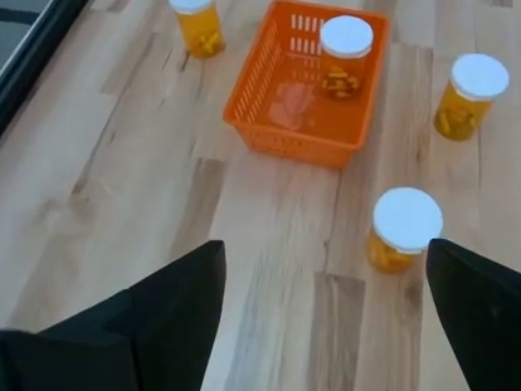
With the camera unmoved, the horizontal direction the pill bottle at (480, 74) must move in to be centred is left.
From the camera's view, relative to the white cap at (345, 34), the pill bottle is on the right.
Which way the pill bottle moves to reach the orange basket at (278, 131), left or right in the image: left.
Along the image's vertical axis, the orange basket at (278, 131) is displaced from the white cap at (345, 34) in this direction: down.
